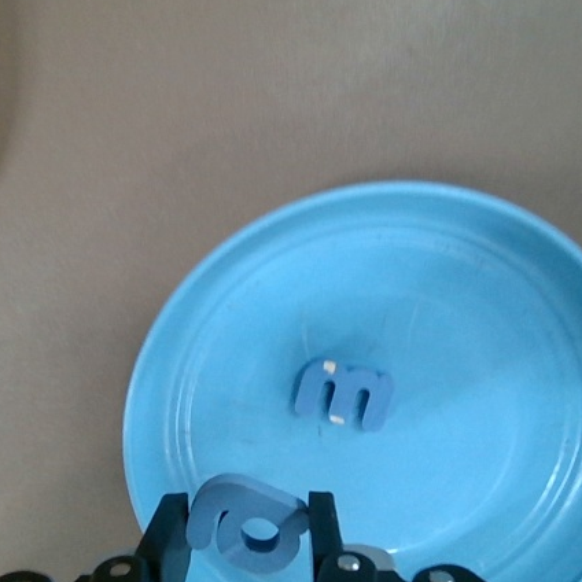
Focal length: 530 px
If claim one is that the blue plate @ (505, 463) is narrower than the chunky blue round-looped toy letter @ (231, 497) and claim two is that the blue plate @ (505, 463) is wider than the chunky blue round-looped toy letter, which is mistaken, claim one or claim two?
claim one

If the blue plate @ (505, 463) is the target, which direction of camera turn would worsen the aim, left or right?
left

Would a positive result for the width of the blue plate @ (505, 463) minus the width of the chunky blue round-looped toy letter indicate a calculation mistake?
no

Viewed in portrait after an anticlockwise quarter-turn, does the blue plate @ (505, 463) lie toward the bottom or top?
top

